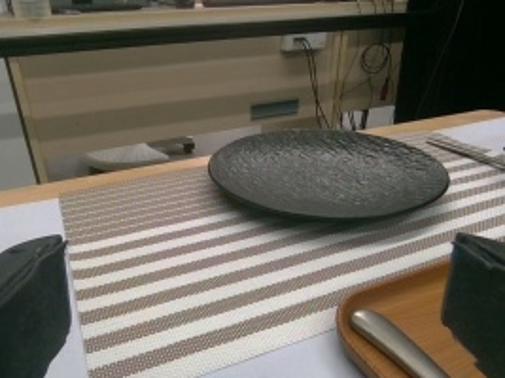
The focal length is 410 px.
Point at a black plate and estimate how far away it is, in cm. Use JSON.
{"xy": [339, 174], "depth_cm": 38.4}
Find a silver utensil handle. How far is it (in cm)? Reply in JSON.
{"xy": [373, 326], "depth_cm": 20.9}
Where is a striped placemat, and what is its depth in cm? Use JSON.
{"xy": [214, 280], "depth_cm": 26.1}
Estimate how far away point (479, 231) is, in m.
0.302
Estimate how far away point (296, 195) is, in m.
0.345
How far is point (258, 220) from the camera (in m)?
0.329
